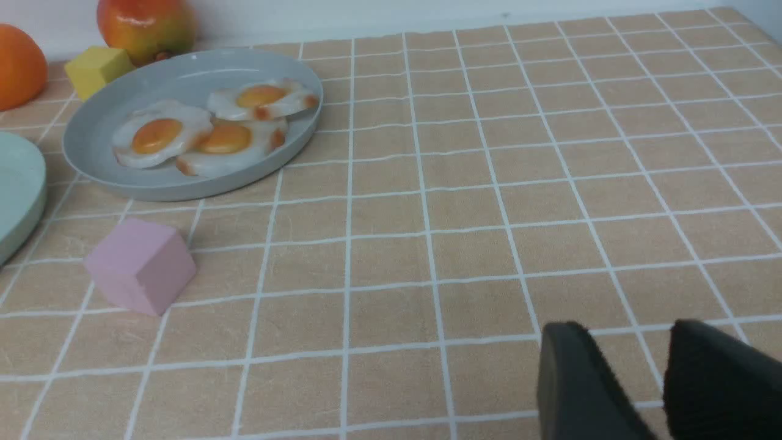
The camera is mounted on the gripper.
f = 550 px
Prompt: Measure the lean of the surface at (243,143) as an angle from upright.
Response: Roughly 78 degrees

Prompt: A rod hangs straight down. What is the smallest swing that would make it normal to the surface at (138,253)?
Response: Roughly 1 degree

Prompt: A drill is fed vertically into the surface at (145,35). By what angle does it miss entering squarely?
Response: Roughly 83 degrees

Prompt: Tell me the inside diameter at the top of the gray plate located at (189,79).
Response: Roughly 17.5 cm

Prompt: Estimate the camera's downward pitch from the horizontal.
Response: Roughly 43 degrees

